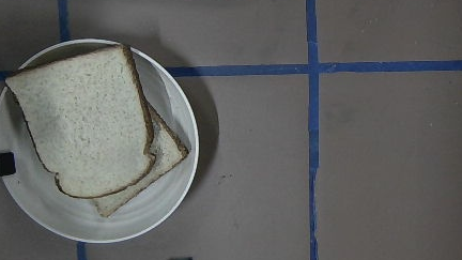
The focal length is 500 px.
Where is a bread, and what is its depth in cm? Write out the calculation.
Location: (83, 105)
Endpoints: (66, 59), (106, 194)
Size in pixels = sqrt((106 - 66)^2 + (194 - 59)^2) = 141 px
Physical size ≈ 13.5 cm
Depth = focal length * physical size / size in pixels = 500 * 13.5 / 141 = 47.9 cm
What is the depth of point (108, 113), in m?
0.462
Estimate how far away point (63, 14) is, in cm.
48.9
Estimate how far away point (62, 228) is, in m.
0.502
